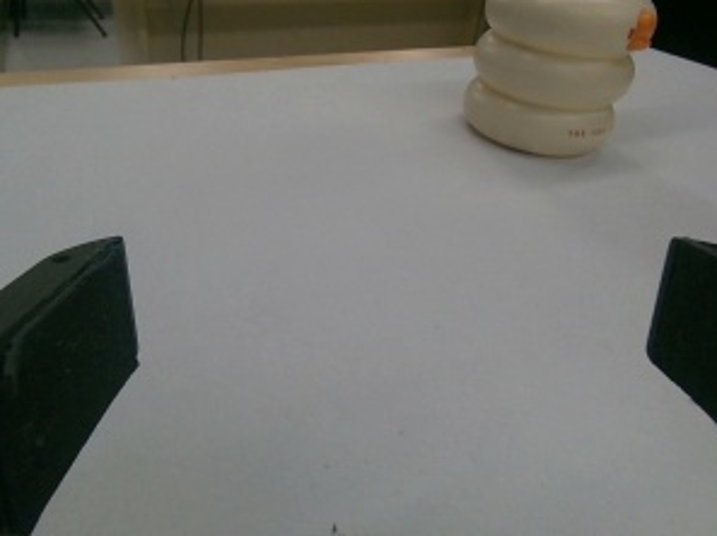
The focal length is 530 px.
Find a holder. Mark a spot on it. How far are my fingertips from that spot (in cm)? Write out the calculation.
Where the fingertips would meet: at (380, 281), depth: about 11.4 cm
Holder: at (558, 66), depth: about 31.5 cm
Ahead = object depth - fingertip depth = 31.5 - 11.4 = 20.1 cm
Right of the fingertips: about 12.5 cm
Down from the fingertips: about -11.6 cm
Total distance = sqrt(ahead^2 + right^2 + down^2) = sqrt(20.1^2 + 12.5^2 + (-11.6)^2) = 26.4 cm
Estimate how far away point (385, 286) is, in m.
0.224
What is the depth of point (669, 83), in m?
0.527
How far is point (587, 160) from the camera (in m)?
0.356
